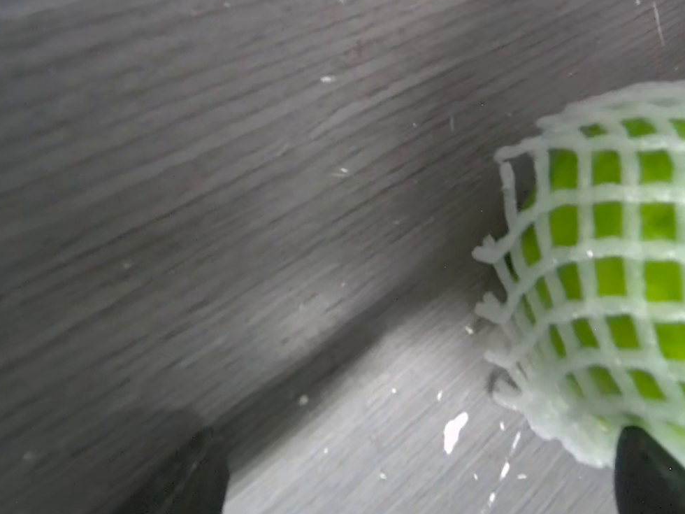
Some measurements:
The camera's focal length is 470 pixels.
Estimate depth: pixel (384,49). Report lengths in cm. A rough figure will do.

Around 10 cm

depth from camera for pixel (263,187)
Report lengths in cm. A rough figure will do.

Around 10 cm

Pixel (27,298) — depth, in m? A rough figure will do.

Around 0.09 m

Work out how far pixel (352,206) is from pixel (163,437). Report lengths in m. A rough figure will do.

Around 0.06 m

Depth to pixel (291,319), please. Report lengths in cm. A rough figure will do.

Around 11 cm

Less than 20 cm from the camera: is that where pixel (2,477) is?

Yes

